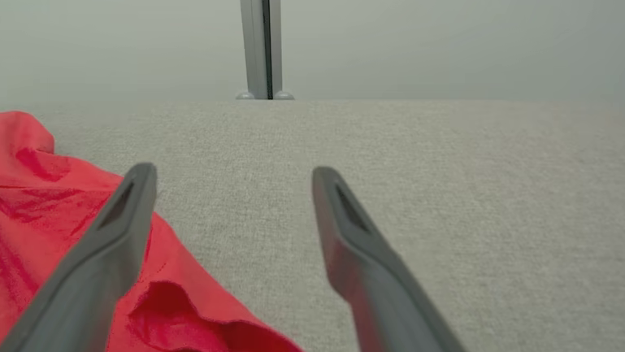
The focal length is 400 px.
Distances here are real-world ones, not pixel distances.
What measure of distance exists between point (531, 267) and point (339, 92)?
20.12 inches

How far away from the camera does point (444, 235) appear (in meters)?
0.252

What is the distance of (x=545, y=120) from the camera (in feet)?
1.243

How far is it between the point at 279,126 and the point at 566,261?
0.741ft

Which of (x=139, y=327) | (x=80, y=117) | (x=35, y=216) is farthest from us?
(x=80, y=117)

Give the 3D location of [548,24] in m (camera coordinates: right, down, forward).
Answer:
(0.341, -0.222, 0.631)

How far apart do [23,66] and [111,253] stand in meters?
0.836

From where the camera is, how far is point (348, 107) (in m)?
0.409

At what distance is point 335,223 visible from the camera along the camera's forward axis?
91 millimetres

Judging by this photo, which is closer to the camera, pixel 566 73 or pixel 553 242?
pixel 553 242

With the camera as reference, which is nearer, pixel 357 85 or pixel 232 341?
pixel 232 341

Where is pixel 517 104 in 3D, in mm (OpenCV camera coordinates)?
(192, -69, 412)

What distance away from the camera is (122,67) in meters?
0.679

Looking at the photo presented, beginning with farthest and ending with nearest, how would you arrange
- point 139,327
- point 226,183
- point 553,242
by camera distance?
point 226,183
point 553,242
point 139,327

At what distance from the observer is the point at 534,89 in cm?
68.8

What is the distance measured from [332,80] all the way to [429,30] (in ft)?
0.542

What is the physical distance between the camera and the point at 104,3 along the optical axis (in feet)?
2.013

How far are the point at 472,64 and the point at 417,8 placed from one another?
5.09 inches

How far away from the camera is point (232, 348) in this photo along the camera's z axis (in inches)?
6.78

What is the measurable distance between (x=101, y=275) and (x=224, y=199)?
0.201 meters

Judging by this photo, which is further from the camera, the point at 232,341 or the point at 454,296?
the point at 454,296

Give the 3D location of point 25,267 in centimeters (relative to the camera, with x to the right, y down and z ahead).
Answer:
(-14.3, 4.7, 17.8)

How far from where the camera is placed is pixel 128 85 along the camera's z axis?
70.0 cm
